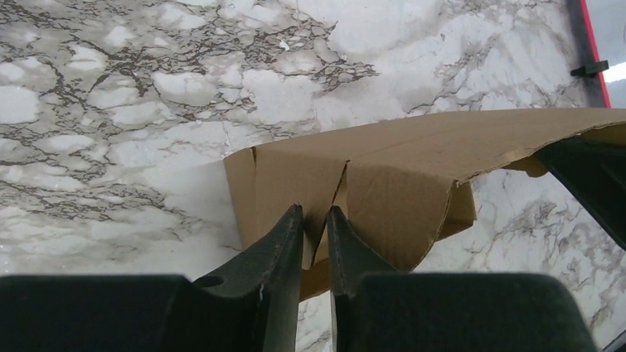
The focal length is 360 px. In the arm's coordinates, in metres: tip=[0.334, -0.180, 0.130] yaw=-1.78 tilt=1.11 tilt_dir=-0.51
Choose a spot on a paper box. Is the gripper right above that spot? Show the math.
Paper box: pixel (391, 169)
Going straight down, the gripper lands at: (315, 212)
Error right in the image ≈ 0.004 m
Error up in the image ≈ 0.012 m
Image right, in the arm's axes = (cos(yaw), sin(yaw)) = (cos(-1.78), sin(-1.78)) = (-0.208, -0.978)
Image up, in the arm's axes = (-sin(yaw), cos(yaw)) = (0.978, -0.208)
Move = error right * image right + error up * image up = 0.004 * (-0.208, -0.978) + 0.012 * (0.978, -0.208) = (0.011, -0.006) m
Goal = tip + move = (0.334, -0.180) + (0.011, -0.006) = (0.345, -0.186) m
Distance to move = sqrt(0.011^2 + (-0.006)^2) = 0.013 m
Lined up (within 0.02 m)? 0.013 < 0.02, so yes
